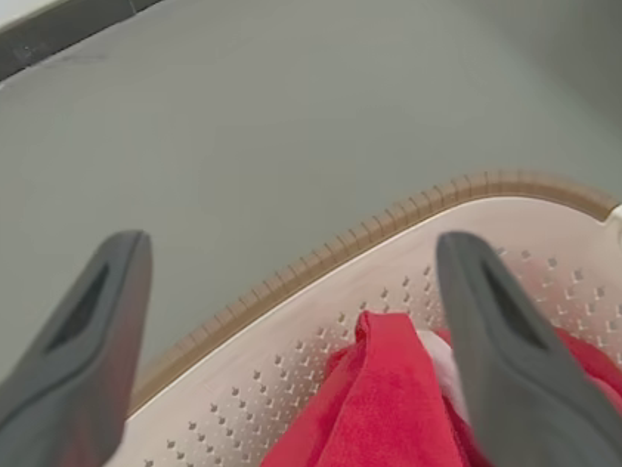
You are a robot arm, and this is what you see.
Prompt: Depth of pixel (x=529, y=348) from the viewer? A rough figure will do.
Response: About 81 mm from the camera.

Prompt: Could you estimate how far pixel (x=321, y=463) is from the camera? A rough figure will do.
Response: Around 316 mm.

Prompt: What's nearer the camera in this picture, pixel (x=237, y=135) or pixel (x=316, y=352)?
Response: The nearer one is pixel (x=316, y=352).

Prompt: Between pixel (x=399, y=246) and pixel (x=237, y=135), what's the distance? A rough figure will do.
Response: My estimate is 278 mm.

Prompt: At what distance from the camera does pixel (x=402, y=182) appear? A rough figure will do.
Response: 545 mm.

